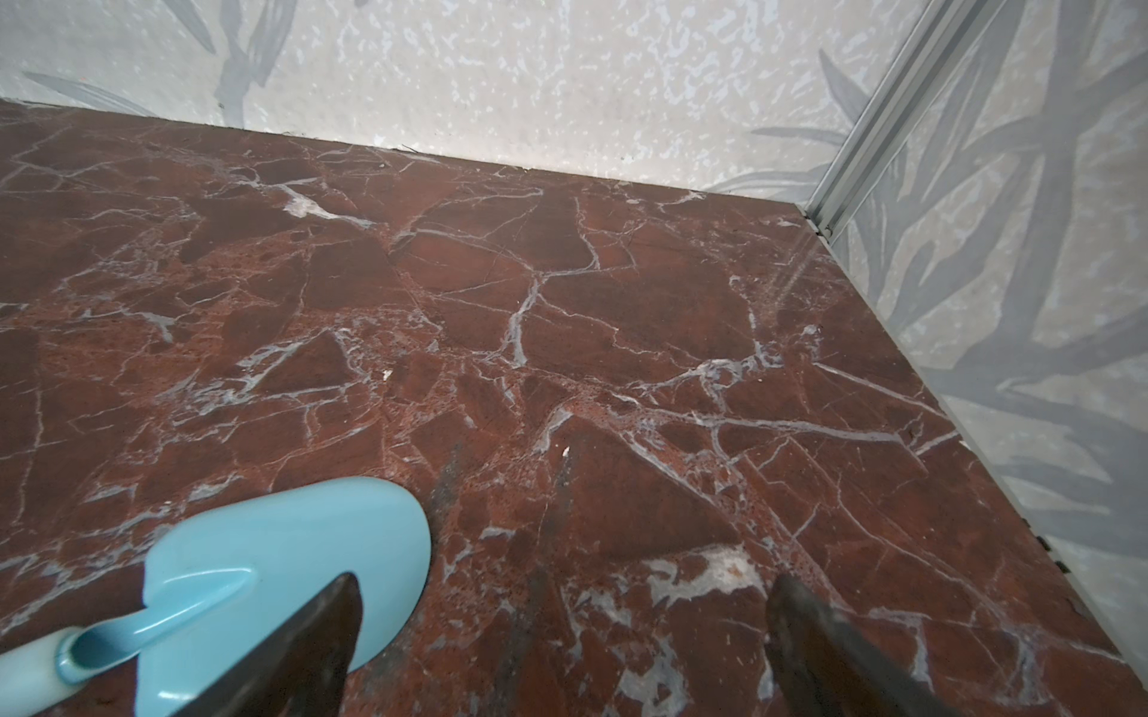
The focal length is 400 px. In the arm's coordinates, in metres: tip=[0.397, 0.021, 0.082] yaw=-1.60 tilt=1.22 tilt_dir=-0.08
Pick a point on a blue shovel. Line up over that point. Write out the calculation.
Blue shovel: at (280, 559)
Spot straight below the gripper: (529, 655)
Offset right in the picture ≈ -0.089 m
Offset up in the picture ≈ 0.022 m
Picture right, in the arm's axes = (cos(yaw), sin(yaw)) = (cos(-1.60), sin(-1.60)) = (-0.029, -1.000)
Picture up, in the arm's axes = (-sin(yaw), cos(yaw)) = (1.000, -0.029)
Move = offset right × picture right + offset up × picture up = -0.089 × (-0.029, -1.000) + 0.022 × (1.000, -0.029) = (0.025, 0.088) m
New position = tip + move = (0.397, 0.021) + (0.025, 0.088) = (0.422, 0.109) m
Length of the move = √(0.025² + 0.088²) = 0.091 m
Lined up already (within 0.02 m)? 0.091 ≥ 0.02, so no
